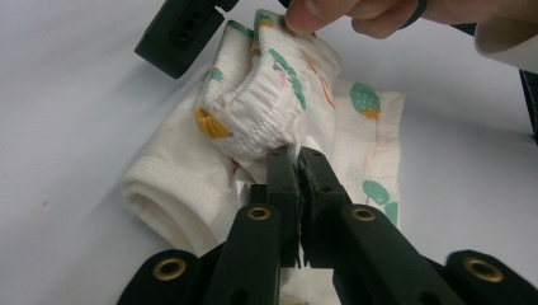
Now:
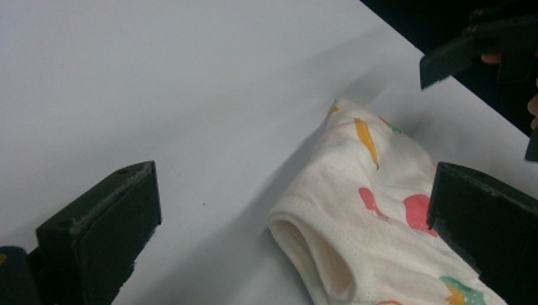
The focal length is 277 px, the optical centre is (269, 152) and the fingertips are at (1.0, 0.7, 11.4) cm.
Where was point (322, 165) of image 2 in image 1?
[182, 111]
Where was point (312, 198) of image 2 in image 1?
[162, 152]
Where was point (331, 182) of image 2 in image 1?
[191, 127]
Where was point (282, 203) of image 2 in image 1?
[128, 171]
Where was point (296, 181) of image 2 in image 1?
[150, 139]
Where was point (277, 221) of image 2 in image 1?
[130, 198]
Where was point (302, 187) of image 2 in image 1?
[152, 143]
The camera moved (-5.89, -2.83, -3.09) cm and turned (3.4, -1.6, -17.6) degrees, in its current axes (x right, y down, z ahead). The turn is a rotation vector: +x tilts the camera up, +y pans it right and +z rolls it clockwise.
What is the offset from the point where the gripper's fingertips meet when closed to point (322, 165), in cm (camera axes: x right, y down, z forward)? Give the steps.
In image 1: (182, 111)
Lens distortion: small
Corrected for the turn = (182, 111) rotated by (-3.4, 1.6, 17.6) degrees = (205, 105)
Shift in x = 205 − 322 = -117 px
Pixels from centre = 205 − 269 = -64 px
Depth = (focal length × move right − pixels from centre × move ahead) ÷ shift = (277 × (-5.89) − (-64) × (-3.09)) ÷ (-117) = (-1631.53 − 197.76) ÷ (-117) = -1829.29 ÷ (-117) = 15.6 cm
Right of the camera = (x − centre x) × depth ÷ focal length = (322 − 269) × 15.6 ÷ 277 = 3.0 cm
Down from the camera = (y − centre y) × depth ÷ focal length = (165 − 152) × 15.6 ÷ 277 = 0.7 cm
From the fingertips = (right, down, depth) − fingertips = (3.0, 0.7, 15.6) − (1.0, 0.7, 11.4) = (2.0, 0.0, 4.2) cm
Between the fingers? no
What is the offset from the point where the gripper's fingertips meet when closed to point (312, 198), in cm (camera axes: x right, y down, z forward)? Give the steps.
In image 1: (162, 152)
Lens distortion: small
Corrected for the turn = (162, 152) rotated by (-3.4, 1.6, 17.6) degrees = (173, 137)
Shift in x = 173 − 312 = -139 px
Pixels from centre = 173 − 269 = -96 px
Depth = (focal length × move right − pixels from centre × move ahead) ÷ shift = (277 × (-5.89) − (-96) × (-3.09)) ÷ (-139) = (-1631.53 − 296.64) ÷ (-139) = -1928.17 ÷ (-139) = 13.9 cm
Right of the camera = (x − centre x) × depth ÷ focal length = (312 − 269) × 13.9 ÷ 277 = 2.2 cm
Down from the camera = (y − centre y) × depth ÷ focal length = (198 − 152) × 13.9 ÷ 277 = 2.3 cm
From the fingertips = (right, down, depth) − fingertips = (2.2, 2.3, 13.9) − (1.0, 0.7, 11.4) = (1.2, 1.6, 2.5) cm
Between the fingers? no
